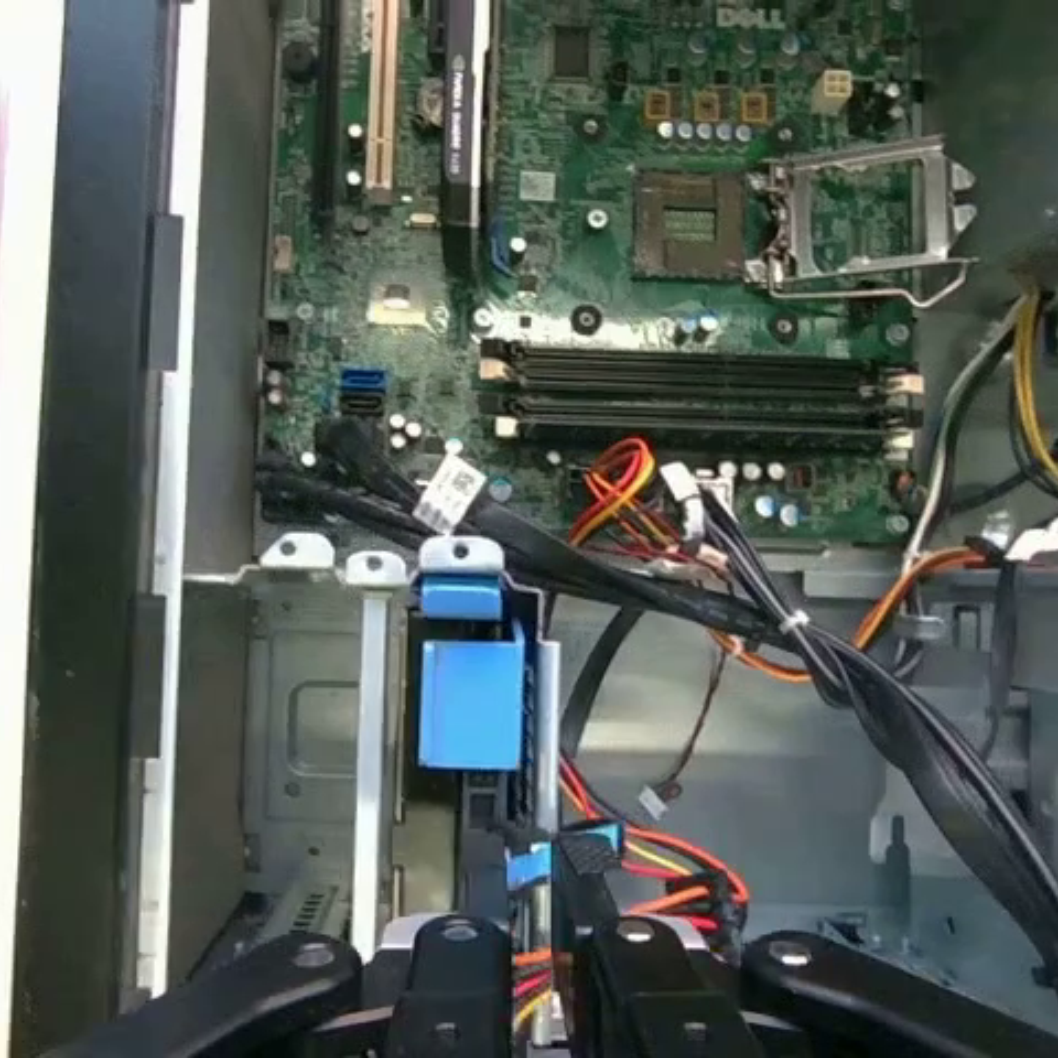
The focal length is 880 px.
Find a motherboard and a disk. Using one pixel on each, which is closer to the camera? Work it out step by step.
Motherboard: at (657, 265), depth ~ 32.9 cm
Disk: at (470, 702), depth ~ 18.2 cm
Compare the depths: 18.2 < 32.9
Answer: disk
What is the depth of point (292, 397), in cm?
32.3
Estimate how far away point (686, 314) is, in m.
0.33
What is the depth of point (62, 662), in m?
0.16
